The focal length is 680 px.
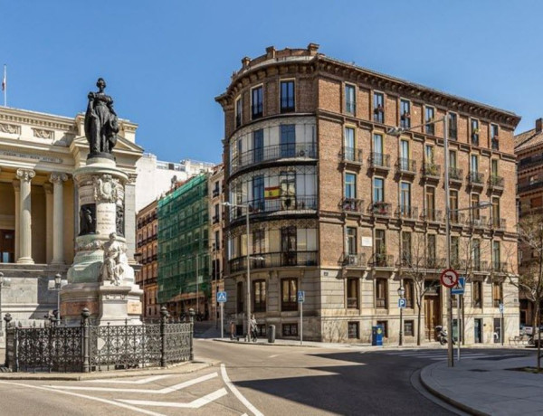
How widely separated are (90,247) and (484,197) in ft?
154

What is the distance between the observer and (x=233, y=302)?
184 feet

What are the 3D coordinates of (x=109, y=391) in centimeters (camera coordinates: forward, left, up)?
(1547, 368, -415)

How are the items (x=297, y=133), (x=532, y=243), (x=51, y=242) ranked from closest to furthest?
(x=532, y=243) → (x=297, y=133) → (x=51, y=242)

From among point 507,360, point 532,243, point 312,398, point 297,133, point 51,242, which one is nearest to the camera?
point 312,398

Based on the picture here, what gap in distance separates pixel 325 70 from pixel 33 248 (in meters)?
30.8

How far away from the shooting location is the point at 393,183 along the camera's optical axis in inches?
2146

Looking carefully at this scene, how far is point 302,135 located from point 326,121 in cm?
204

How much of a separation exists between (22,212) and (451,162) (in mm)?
36637

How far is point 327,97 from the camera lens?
167ft

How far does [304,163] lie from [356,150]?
4825 mm

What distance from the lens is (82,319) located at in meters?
18.6

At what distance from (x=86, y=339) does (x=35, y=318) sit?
37459 mm

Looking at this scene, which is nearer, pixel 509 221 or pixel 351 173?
pixel 351 173

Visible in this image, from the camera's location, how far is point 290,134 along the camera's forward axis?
1984 inches

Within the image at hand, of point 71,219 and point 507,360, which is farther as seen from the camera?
point 71,219

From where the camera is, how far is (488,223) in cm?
6153

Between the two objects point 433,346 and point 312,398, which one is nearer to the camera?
point 312,398

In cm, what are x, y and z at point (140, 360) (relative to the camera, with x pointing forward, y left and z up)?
(1981, 379, -442)

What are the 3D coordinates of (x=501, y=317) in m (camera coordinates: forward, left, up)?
(52.19, -17.58, -8.39)

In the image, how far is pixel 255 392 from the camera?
15.5 m

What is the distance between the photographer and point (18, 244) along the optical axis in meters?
58.1

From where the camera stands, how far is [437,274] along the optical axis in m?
55.2
